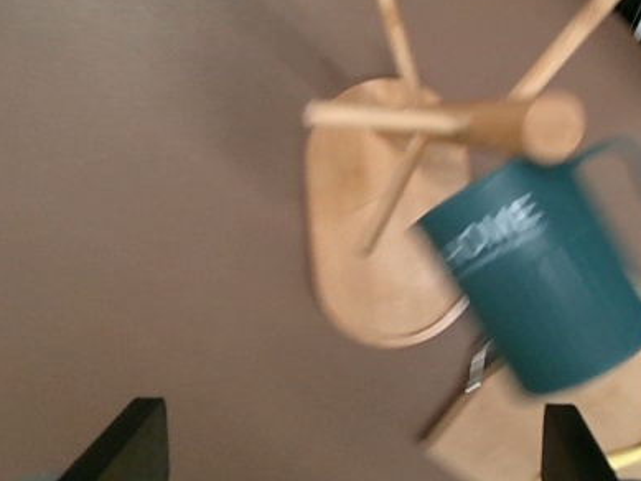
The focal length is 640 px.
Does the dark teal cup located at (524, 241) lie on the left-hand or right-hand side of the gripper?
For the dark teal cup located at (524, 241), it's right.
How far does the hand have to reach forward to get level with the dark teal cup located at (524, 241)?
0.088 m in the pointing direction.
